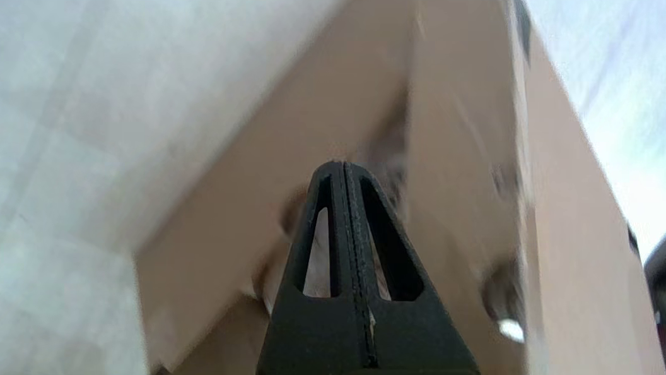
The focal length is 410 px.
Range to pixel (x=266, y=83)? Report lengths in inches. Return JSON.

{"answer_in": 12.4}

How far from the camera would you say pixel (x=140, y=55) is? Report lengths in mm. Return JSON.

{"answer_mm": 266}

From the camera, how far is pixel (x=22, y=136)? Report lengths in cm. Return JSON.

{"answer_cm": 25.4}

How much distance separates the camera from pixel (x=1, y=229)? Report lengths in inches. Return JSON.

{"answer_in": 10.9}

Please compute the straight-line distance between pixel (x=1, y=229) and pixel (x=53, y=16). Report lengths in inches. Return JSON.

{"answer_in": 6.2}

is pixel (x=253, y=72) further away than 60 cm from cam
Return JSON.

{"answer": false}

